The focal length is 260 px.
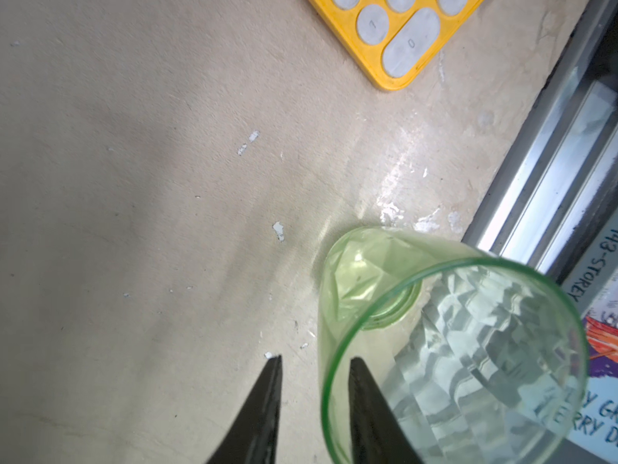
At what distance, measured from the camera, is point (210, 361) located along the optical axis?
0.17 meters

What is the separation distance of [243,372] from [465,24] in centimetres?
23.4

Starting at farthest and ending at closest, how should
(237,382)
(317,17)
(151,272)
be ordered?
1. (237,382)
2. (151,272)
3. (317,17)

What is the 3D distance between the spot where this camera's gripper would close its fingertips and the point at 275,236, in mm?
78

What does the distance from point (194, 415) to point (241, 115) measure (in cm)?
18.2

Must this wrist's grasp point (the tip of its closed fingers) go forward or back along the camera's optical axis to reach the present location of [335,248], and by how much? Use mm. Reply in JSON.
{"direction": "forward", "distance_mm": 62}

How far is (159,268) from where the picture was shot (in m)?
0.15

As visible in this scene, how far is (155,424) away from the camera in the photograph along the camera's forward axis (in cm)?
17.7

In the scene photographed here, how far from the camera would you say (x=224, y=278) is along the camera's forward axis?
158mm

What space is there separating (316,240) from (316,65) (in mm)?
90

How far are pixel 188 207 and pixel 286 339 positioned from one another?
0.318 feet

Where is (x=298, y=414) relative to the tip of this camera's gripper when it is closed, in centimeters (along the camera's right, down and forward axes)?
(-0.8, 7.0, 8.8)

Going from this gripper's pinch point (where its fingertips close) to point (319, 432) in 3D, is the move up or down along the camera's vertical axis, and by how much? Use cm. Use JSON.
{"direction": "down", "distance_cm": 8.5}

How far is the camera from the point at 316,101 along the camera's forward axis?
0.14m

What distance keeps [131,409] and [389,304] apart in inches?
7.02

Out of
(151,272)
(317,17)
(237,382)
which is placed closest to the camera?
(317,17)

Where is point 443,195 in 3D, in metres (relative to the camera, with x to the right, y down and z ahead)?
(0.083, -0.021, 0.157)

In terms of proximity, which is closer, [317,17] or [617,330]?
[317,17]

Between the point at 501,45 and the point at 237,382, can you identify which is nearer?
the point at 501,45

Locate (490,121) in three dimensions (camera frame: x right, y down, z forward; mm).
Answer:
(108, -61, 149)

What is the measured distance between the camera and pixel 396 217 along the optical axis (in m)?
0.16

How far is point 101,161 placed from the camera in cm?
13.9

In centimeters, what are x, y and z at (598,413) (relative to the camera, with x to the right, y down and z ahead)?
(18.6, 10.9, 16.6)

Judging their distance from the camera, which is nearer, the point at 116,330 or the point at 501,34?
the point at 501,34

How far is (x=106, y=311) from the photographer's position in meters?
0.16

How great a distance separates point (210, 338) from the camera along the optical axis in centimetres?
16.6

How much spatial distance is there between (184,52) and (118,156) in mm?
62
